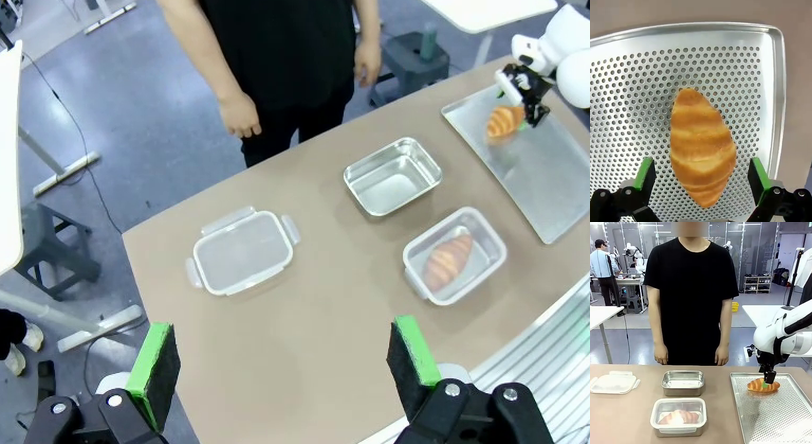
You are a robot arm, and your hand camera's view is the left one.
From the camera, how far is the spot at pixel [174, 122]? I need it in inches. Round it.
82 in

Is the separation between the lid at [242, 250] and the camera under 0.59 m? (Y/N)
N

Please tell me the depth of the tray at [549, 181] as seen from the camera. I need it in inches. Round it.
30 in

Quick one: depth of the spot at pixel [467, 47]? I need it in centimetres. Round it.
215 cm

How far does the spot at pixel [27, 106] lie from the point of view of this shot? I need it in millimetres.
2335 mm

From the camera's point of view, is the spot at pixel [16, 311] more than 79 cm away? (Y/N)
Y

